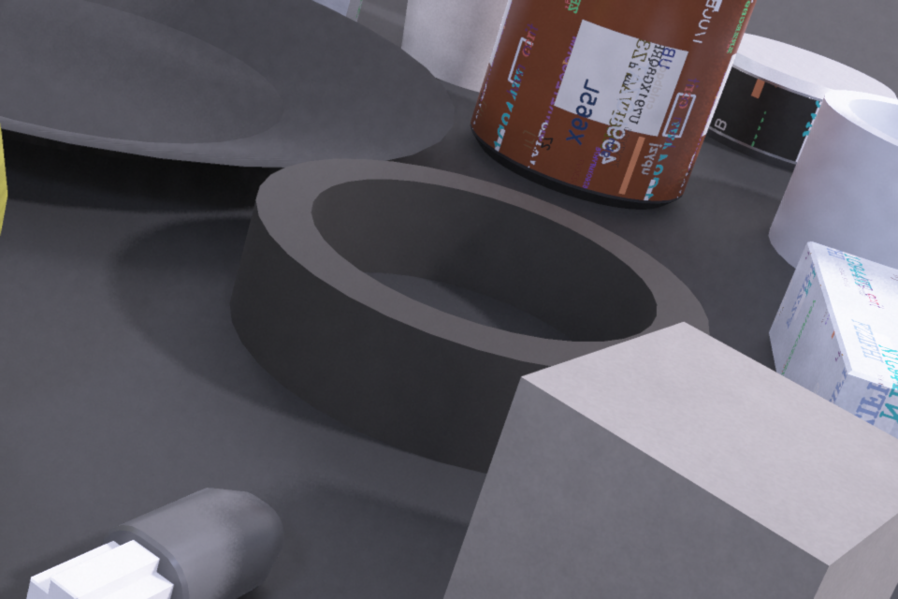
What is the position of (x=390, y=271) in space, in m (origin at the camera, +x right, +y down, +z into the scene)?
(-0.014, -0.007, 0.335)

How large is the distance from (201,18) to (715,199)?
18.4 centimetres

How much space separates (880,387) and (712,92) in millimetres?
170

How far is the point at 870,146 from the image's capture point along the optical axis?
411 millimetres

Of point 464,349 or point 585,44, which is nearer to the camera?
point 464,349

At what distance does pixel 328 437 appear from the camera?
256 millimetres

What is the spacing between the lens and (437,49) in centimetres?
51.6

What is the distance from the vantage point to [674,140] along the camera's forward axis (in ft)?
1.411

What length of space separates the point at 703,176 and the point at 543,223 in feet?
0.618

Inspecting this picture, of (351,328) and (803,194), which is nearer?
(351,328)

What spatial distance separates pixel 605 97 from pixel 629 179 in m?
0.027

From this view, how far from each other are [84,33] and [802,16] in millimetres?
668

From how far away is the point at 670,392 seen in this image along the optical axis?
0.652 ft

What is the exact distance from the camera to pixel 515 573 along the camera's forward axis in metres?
0.194

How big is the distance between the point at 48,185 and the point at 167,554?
15.8 centimetres

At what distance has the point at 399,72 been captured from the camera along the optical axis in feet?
1.456

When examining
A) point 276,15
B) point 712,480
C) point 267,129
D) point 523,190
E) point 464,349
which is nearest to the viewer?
point 712,480

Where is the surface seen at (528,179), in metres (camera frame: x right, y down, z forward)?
(0.025, -0.037, 0.436)

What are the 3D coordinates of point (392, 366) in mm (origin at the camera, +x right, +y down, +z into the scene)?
(-10, 12, 255)

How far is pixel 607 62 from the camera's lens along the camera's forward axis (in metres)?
0.414

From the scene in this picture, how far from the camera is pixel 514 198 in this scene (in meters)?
0.336

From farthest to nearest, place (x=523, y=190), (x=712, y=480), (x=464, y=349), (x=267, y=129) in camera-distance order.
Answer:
(x=523, y=190), (x=267, y=129), (x=464, y=349), (x=712, y=480)
